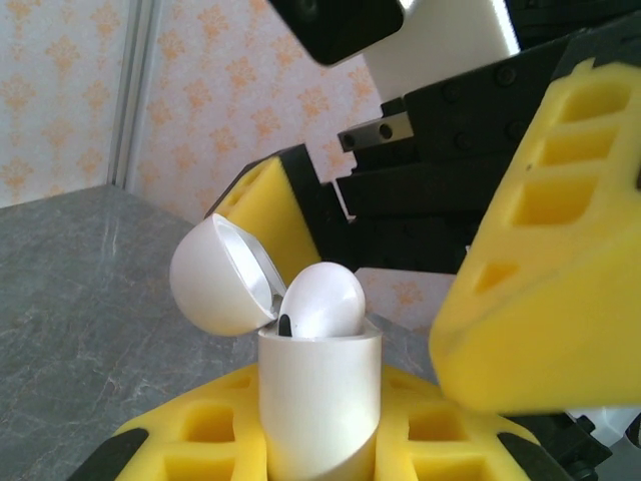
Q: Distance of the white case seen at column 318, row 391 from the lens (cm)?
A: 5.8 cm
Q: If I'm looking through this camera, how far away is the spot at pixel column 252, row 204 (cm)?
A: 14.6 cm
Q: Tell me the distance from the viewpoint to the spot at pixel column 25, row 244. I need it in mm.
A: 529 mm
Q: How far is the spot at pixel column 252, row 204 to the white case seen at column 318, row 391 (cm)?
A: 9.8 cm
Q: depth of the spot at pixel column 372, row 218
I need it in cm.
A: 16.8 cm
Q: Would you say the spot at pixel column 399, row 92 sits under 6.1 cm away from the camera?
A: no
